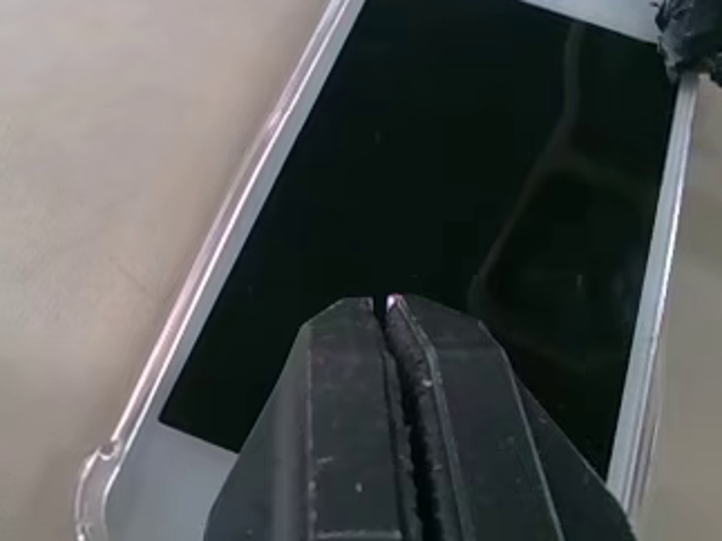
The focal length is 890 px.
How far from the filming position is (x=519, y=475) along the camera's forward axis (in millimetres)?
64

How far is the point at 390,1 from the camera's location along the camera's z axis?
0.458 ft

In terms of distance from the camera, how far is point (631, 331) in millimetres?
116

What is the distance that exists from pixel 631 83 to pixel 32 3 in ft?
0.29

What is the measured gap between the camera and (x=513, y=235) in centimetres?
12.3

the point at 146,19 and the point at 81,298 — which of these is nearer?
the point at 81,298

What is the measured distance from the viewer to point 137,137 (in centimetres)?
11.6

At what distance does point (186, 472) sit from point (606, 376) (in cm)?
5.3

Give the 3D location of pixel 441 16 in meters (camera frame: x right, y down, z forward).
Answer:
(0.013, -0.040, 0.141)

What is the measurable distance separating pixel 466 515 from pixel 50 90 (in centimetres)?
8.5

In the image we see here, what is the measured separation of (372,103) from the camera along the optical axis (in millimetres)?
130

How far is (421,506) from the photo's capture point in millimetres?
62

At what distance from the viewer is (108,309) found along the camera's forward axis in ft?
0.34

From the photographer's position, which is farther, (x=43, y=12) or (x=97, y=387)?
(x=43, y=12)

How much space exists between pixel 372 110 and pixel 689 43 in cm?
4.5

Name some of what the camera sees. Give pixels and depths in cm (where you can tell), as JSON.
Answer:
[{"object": "clear plastic phone case", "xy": [112, 526]}, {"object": "white smartphone", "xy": [479, 202], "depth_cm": 12.5}]

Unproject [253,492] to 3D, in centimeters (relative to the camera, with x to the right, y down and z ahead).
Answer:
(-0.8, 1.7, 6.6)
